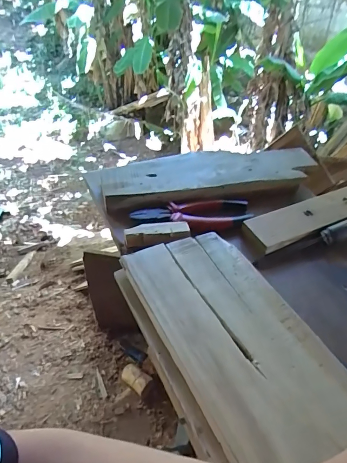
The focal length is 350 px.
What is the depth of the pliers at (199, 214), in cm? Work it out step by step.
Edge pixels: (132, 220), (252, 214)
True size across the view ≈ 18.2 cm
Size in the image = √((252 − 132)² + (220 − 214)²) = 120 px
Depth = focal length × true size / size in the image = 350 × 18.2 / 120 = 53.1 cm
